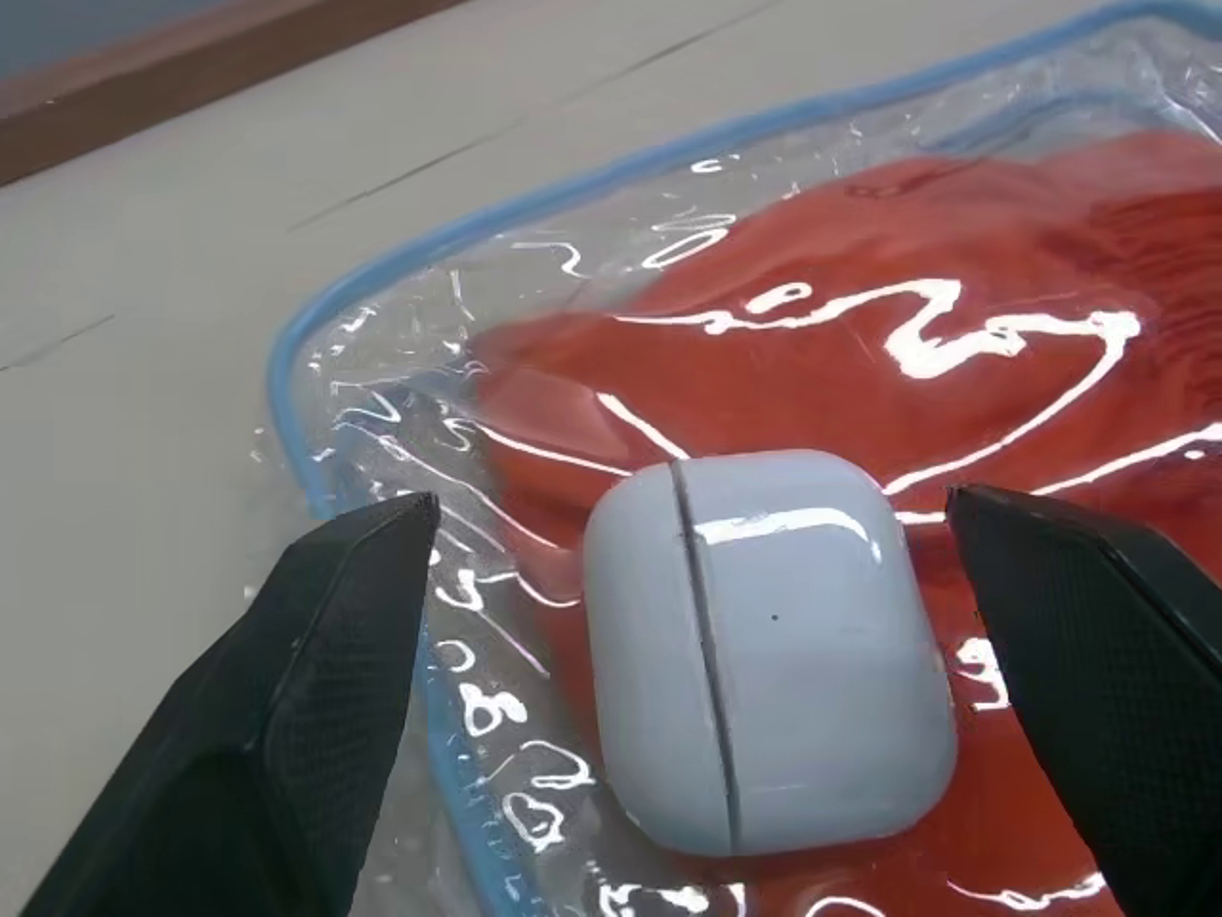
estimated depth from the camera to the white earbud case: 9 cm
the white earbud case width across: 4 cm
